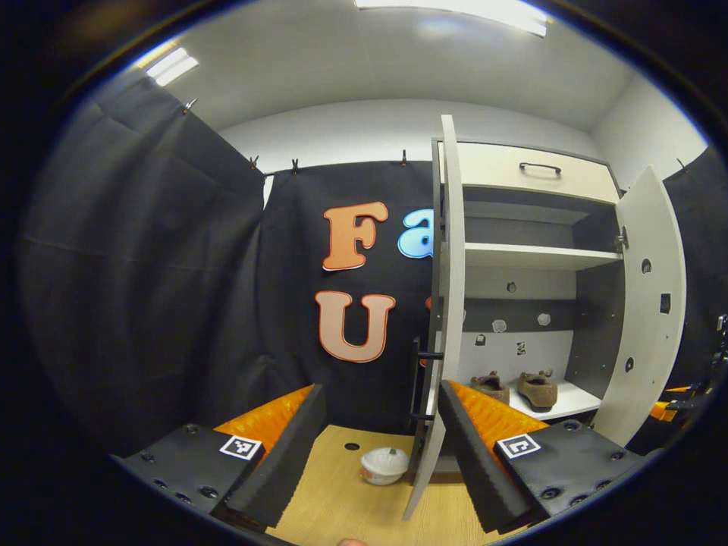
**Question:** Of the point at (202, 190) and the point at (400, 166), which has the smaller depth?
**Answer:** the point at (202, 190)

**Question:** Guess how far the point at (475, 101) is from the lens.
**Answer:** approx. 1.396m

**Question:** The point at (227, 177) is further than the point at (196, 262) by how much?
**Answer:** approx. 0.171m

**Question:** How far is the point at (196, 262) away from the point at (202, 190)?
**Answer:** approx. 0.319m

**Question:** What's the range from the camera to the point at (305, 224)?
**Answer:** approx. 1.052m

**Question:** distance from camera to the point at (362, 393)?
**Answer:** approx. 0.892m

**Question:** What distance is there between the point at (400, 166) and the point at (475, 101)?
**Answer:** approx. 1.398m

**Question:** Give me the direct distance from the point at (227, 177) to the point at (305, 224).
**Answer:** approx. 0.451m

